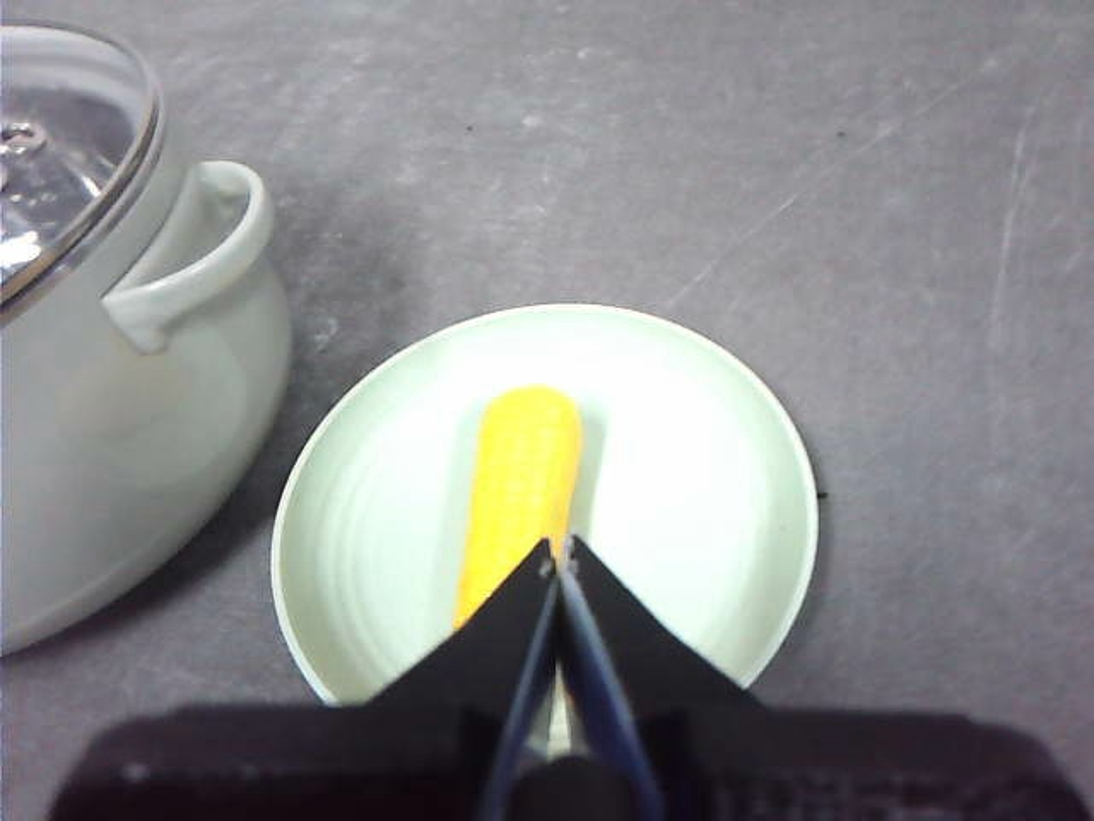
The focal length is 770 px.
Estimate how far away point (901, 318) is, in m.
0.35
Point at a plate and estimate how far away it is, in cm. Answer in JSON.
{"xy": [701, 496], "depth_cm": 30.4}
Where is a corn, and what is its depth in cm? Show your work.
Position in the image: (518, 490)
Edge pixels: (469, 503), (569, 516)
Apparent size = √((569 - 469)² + (516 - 503)²) = 101 px
Actual size ≈ 3.7 cm
Distance from the camera = focal length · actual size / apparent size = 770 · 3.7 / 101 = 28.2 cm
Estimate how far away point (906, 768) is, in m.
0.05
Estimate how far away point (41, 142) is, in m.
0.35
